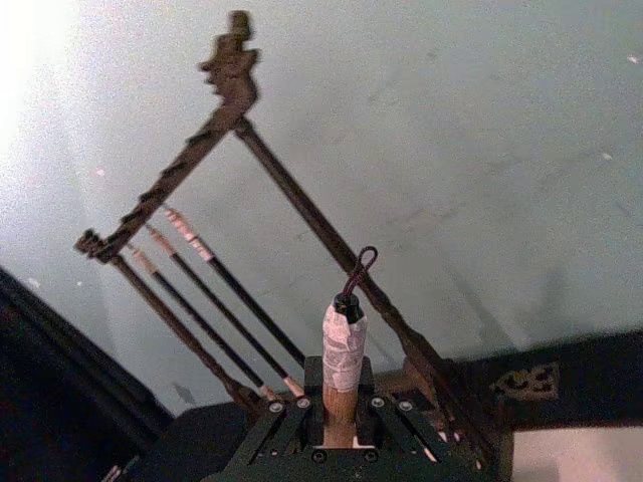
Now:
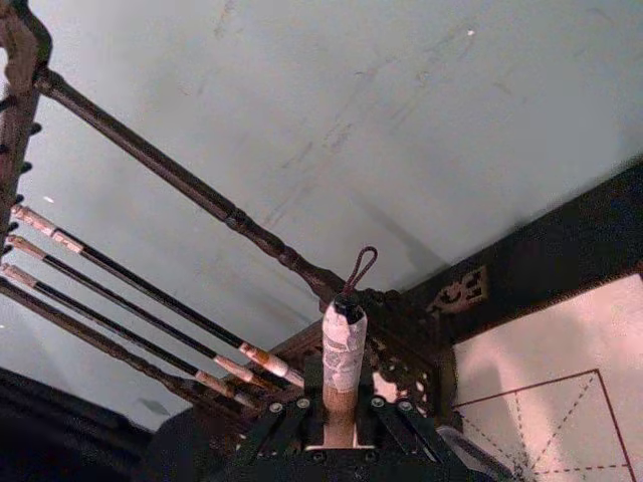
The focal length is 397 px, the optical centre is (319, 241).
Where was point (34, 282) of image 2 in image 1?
[154, 271]
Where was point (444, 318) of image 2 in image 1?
[507, 403]
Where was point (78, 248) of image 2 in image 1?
[208, 257]
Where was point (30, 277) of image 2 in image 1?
[153, 266]
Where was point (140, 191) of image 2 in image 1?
[249, 207]
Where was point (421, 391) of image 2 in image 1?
[479, 469]
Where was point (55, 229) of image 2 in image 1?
[195, 236]
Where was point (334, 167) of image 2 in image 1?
[436, 234]
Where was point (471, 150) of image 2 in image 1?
[574, 254]
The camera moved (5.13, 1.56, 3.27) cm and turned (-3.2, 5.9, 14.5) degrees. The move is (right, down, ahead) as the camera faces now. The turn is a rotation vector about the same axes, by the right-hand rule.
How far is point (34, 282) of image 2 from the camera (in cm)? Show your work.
Match in image 1: (154, 271)
Lens distortion: small
With the camera's turn undone = (154, 271) rotated by (3.2, -5.9, -14.5) degrees = (116, 297)
Shift in x = 116 - 34 = 82 px
Pixels from centre = 116 - 319 = -203 px
Depth = (focal length · move right - pixels from centre · move ahead) / shift = (397 · 5.13 - (-203) · 3.27) / 82 = (2036.61 - (-663.81)) / 82 = 2700.42 / 82 = 32.9 cm
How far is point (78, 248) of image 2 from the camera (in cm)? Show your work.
Match in image 1: (208, 257)
Lens distortion: small
With the camera's turn undone = (208, 257) rotated by (3.2, -5.9, -14.5) degrees = (168, 269)
Shift in x = 168 - 78 = 90 px
Pixels from centre = 168 - 319 = -151 px
Depth = (focal length · move right - pixels from centre · move ahead) / shift = (397 · 5.13 - (-151) · 3.27) / 90 = (2036.61 - (-493.77)) / 90 = 2530.38 / 90 = 28.1 cm
